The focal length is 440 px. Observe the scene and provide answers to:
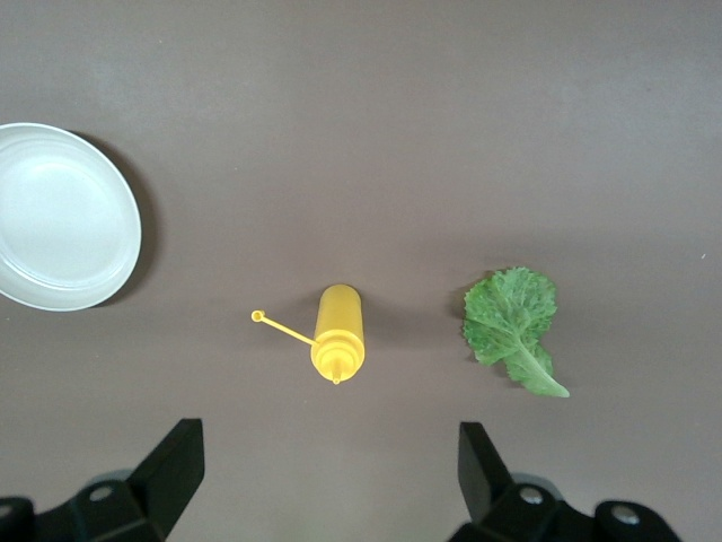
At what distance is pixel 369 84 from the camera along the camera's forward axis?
0.45 meters

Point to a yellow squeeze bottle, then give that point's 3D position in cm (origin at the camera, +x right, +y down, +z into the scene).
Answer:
(339, 334), at (-2.2, 5.4, 37.9)

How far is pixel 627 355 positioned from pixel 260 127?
1.692 ft

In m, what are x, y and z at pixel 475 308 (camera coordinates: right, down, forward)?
(0.126, 0.041, 0.494)

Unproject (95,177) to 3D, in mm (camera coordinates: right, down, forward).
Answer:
(-286, -101, 461)

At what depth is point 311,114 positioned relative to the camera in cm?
45.7

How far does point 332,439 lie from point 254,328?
7.11 inches

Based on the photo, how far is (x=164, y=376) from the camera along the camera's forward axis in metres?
0.54

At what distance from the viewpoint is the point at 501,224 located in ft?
1.62

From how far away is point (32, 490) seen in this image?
57.4 centimetres

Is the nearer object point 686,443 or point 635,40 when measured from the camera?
point 635,40

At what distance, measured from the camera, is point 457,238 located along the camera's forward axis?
497 mm

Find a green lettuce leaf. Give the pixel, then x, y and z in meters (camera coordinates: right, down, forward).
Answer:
(514, 321), at (0.173, 0.056, 0.501)

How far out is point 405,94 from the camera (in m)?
0.45

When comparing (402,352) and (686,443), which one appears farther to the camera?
(686,443)

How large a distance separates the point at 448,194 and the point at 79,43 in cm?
40.8

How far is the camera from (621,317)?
1.731ft

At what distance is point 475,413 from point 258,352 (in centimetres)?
28.5

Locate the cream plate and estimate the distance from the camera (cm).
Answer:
[63,216], 47.4 cm

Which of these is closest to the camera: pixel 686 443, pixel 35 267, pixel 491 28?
pixel 491 28
